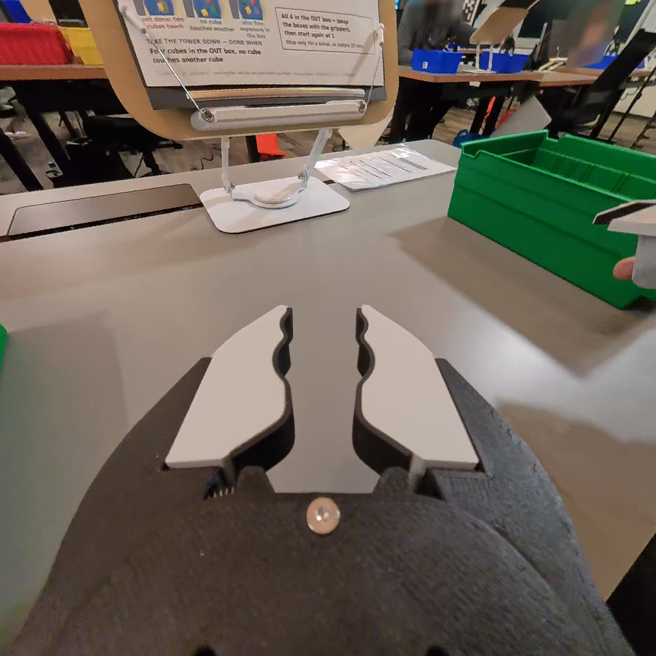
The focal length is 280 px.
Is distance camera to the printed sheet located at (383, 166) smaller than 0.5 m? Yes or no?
no
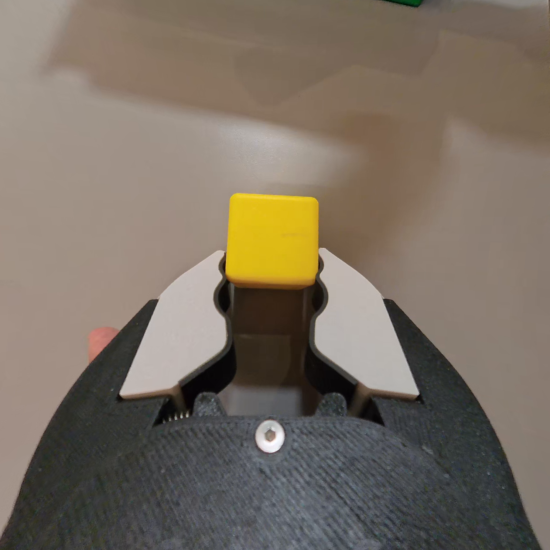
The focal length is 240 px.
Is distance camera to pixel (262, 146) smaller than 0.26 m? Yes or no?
yes
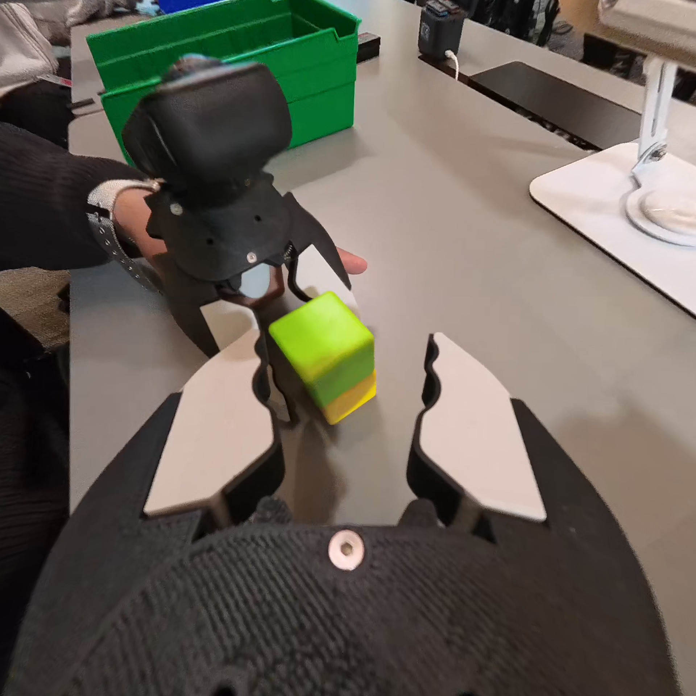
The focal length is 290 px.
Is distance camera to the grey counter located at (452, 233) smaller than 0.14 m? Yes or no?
no
